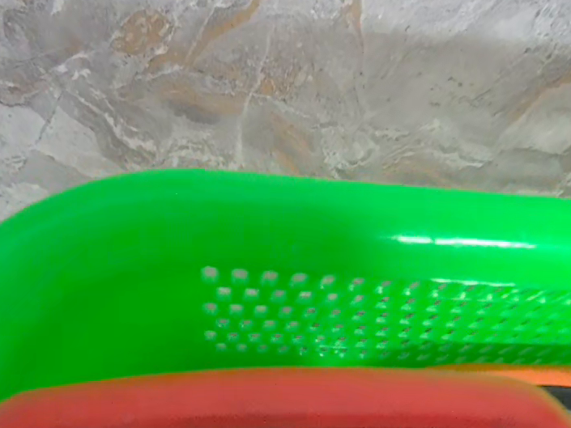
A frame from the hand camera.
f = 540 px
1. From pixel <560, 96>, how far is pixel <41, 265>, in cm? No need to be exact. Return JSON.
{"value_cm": 22}
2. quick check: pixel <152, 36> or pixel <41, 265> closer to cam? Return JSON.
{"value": "pixel <41, 265>"}
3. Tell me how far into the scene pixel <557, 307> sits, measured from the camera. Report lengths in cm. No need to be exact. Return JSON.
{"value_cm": 15}
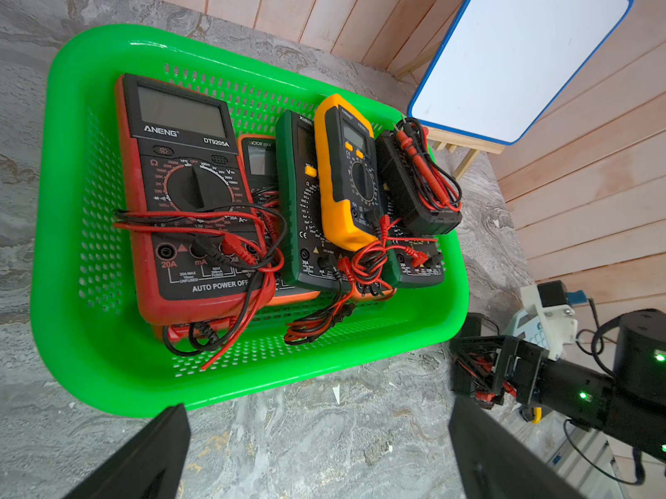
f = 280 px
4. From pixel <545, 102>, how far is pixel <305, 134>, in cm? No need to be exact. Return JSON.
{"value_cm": 45}
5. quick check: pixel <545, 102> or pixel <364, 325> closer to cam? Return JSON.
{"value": "pixel <364, 325>"}
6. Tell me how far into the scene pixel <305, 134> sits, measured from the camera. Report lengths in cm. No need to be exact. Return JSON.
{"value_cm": 28}
